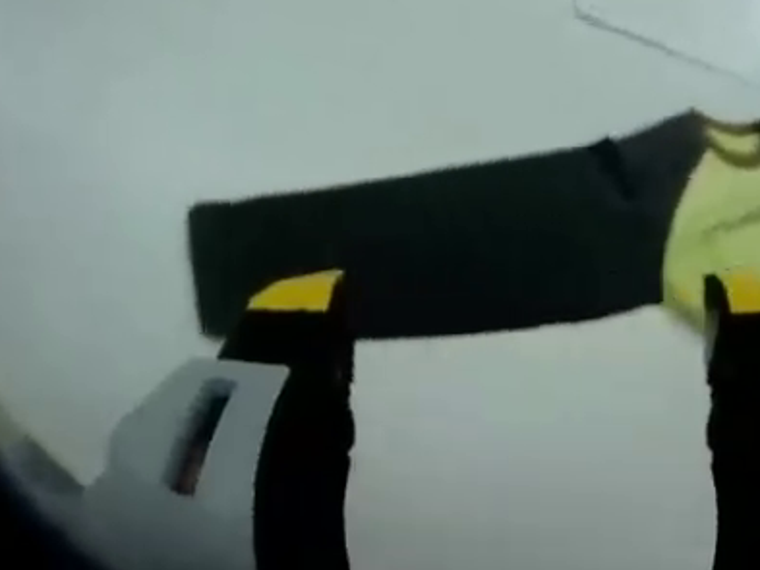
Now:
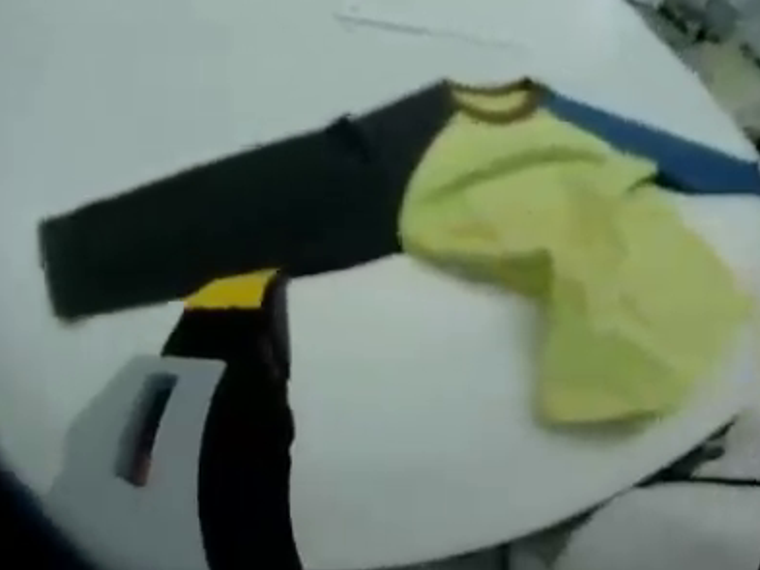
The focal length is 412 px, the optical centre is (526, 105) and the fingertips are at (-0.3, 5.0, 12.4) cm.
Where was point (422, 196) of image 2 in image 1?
[681, 242]
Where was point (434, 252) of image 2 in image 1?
[690, 308]
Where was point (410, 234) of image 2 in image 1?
[671, 285]
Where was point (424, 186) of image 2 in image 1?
[682, 231]
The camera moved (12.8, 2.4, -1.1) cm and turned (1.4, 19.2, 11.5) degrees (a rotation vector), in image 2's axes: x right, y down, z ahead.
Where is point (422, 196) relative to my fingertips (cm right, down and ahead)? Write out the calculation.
Same point in image 1: (681, 242)
Lens distortion: too large to triangulate
Depth by eye ≈ 33.4 cm
Right of the camera ≈ -8.7 cm
Down from the camera ≈ 7.7 cm
From the fingertips = (right, down, depth) - fingertips = (-8.7, 7.7, 33.4) - (-0.3, 5.0, 12.4) = (-8.4, 2.7, 21.0) cm
If I closed now, would that point be between the fingertips? no
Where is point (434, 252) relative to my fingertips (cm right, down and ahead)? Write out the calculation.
Same point in image 1: (690, 308)
Lens distortion: too large to triangulate
Depth by eye ≈ 29.9 cm
Right of the camera ≈ -7.1 cm
Down from the camera ≈ 11.4 cm
From the fingertips = (right, down, depth) - fingertips = (-7.1, 11.4, 29.9) - (-0.3, 5.0, 12.4) = (-6.8, 6.4, 17.5) cm
If I closed now, would that point be between the fingertips? no
